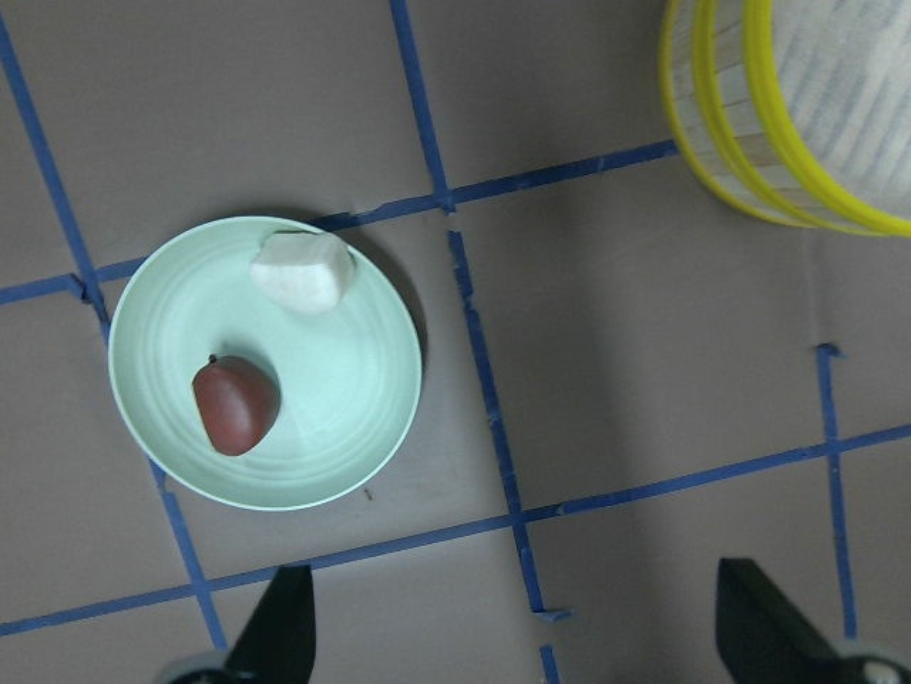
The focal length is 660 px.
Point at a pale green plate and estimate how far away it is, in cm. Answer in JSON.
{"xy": [343, 364], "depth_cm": 45.1}
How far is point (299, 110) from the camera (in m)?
0.417
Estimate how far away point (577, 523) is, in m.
0.494
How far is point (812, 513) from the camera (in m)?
0.502
